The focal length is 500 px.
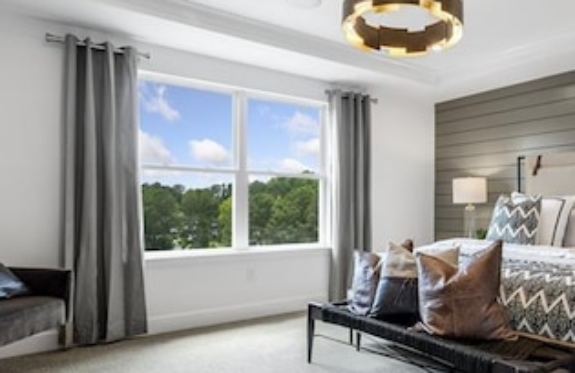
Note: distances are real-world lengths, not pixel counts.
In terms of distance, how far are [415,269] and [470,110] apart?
3478 millimetres

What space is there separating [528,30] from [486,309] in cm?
278

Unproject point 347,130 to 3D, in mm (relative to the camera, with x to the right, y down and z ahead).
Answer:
(681, -579, 5369)

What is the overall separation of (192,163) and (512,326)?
3.29m

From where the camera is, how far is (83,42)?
4.25 metres

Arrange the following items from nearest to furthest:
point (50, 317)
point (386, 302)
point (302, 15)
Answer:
point (386, 302) → point (50, 317) → point (302, 15)

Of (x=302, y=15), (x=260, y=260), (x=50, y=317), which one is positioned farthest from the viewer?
(x=260, y=260)

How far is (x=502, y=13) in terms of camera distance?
368 cm

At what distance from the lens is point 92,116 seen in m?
4.18

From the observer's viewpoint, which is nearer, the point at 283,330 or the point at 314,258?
the point at 283,330

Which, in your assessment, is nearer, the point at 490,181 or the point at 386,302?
the point at 386,302

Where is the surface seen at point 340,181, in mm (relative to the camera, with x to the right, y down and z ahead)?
(596, -38, 5296)

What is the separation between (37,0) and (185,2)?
0.91 metres

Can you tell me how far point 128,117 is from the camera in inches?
171

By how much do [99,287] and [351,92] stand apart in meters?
3.04

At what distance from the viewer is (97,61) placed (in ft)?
14.1

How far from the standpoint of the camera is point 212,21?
4124mm

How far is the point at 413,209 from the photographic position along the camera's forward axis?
235 inches

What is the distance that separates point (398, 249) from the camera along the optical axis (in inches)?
114

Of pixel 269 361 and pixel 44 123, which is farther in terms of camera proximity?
pixel 44 123

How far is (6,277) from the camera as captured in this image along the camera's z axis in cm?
344

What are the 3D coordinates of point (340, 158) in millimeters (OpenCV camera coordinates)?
(599, -287, 5329)

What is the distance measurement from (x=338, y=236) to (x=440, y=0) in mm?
3115
